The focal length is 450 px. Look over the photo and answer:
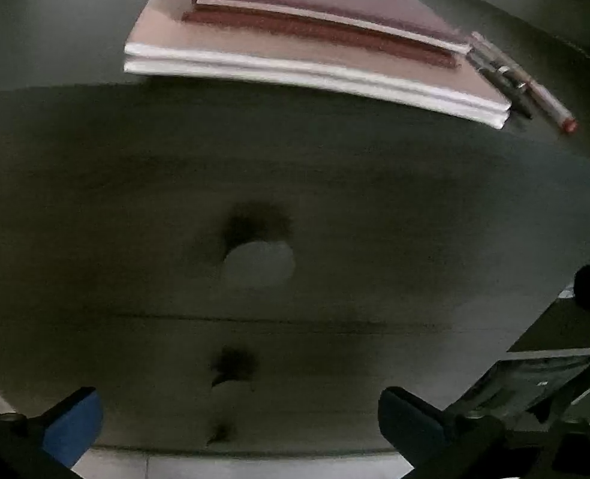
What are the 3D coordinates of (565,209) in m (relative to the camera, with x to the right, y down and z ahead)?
(0.190, -0.025, 0.272)

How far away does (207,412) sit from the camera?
1.541ft

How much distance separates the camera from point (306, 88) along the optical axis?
0.194 m

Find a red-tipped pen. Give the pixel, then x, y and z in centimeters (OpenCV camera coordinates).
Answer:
[547,106], at (17.7, -9.6, 26.6)

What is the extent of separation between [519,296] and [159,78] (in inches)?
12.83

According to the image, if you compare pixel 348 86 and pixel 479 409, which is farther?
pixel 479 409

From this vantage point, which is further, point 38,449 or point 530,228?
point 530,228

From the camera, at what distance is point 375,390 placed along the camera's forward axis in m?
0.459

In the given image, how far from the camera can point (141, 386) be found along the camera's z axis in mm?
411

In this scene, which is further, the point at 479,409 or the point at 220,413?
the point at 479,409

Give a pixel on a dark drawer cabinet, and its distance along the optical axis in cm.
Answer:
(62, 223), 24.2 cm

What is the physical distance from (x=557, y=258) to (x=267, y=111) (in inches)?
10.25

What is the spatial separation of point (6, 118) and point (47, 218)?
0.073 m

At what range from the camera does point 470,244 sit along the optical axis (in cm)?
29.3

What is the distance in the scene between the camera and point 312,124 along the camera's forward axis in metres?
0.211

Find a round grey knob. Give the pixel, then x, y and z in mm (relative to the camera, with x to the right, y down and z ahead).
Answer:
[259, 262], at (-20, 13, 256)

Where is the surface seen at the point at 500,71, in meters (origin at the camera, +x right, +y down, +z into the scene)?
(0.148, -0.122, 0.279)

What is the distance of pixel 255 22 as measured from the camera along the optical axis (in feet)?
0.644

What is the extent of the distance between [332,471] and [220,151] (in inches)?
23.10

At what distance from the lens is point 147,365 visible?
1.240 ft
